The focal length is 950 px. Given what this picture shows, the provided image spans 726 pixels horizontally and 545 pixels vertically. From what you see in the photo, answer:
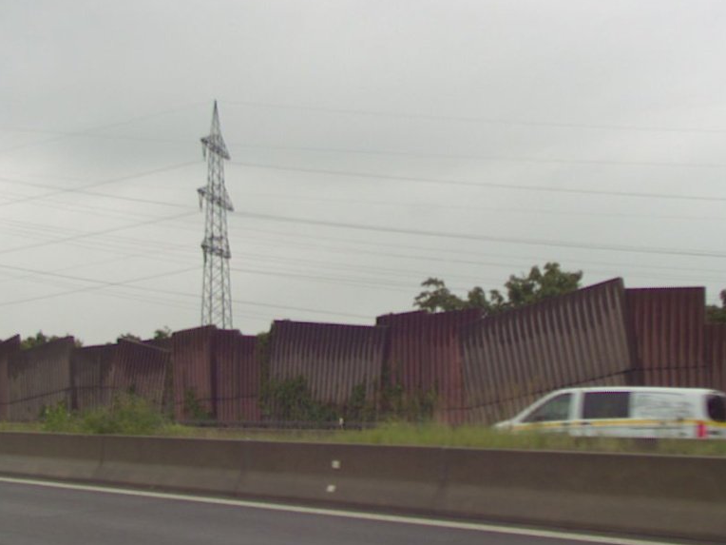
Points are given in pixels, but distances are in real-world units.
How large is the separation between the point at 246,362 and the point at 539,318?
15.3m

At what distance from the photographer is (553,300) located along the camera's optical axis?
3927 cm

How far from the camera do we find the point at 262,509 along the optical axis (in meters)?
12.4

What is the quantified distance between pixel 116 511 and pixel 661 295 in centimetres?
2390

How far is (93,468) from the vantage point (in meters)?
15.9

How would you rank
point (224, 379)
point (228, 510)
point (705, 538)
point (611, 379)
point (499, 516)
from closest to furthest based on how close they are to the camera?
point (705, 538)
point (499, 516)
point (228, 510)
point (611, 379)
point (224, 379)

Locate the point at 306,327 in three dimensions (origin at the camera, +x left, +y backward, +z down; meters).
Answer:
(2.53, -41.93, 2.38)

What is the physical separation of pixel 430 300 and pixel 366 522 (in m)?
36.1

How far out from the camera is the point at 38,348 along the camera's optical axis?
64985 millimetres

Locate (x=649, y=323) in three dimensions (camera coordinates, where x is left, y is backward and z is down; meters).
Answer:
(-9.56, -32.24, 1.72)

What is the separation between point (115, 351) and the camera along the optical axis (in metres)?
50.9

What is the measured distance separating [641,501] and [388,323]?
29.4 m

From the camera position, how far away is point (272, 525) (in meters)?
10.9

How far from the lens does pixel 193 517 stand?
1144 cm

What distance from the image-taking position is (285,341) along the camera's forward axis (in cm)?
4263

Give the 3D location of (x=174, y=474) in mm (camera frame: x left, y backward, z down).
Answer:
(2966, -14566, 3064)

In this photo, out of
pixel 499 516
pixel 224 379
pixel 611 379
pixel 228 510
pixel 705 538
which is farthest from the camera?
pixel 224 379

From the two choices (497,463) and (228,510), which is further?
(228,510)

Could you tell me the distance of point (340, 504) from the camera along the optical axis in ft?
40.2

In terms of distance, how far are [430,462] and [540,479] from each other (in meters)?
1.50

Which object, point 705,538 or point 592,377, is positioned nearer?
point 705,538

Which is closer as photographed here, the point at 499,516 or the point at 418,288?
the point at 499,516

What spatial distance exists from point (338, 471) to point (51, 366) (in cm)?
4515
